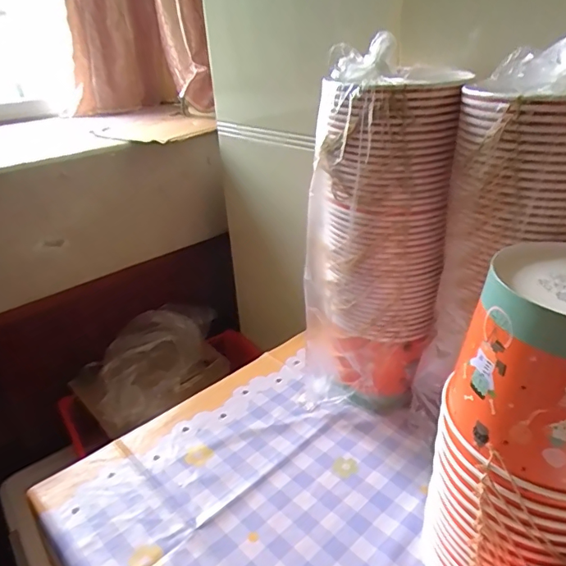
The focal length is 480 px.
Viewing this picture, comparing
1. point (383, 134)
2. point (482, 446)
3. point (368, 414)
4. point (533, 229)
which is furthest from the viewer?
point (368, 414)

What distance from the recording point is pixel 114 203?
1.09 metres

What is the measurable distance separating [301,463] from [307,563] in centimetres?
13.0

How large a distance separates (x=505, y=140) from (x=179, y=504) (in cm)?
52.3

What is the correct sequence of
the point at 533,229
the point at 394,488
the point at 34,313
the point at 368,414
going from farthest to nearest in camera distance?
the point at 34,313 > the point at 368,414 > the point at 394,488 > the point at 533,229

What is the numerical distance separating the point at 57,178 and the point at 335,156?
61.3 cm

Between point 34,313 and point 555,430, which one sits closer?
point 555,430

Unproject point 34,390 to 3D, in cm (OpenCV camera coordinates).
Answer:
(-51.7, 22.2, 99.7)

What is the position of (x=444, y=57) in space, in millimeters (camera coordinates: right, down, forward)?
(245, -344, 730)

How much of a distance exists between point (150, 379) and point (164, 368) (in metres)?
0.04

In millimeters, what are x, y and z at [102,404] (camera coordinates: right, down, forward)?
(-341, 231, 910)

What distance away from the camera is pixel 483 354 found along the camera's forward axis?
36.4cm

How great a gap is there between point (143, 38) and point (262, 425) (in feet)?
5.83

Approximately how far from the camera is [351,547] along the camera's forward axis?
1.685ft

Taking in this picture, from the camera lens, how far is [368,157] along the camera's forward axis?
0.52 metres

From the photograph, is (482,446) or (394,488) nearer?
(482,446)

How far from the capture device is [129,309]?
1076 mm

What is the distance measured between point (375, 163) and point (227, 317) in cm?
80.2

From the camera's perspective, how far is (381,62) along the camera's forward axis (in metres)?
0.55

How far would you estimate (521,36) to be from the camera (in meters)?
0.76

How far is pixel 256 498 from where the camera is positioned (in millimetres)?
570

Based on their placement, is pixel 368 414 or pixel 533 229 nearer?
pixel 533 229

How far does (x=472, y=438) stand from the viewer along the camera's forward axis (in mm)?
378
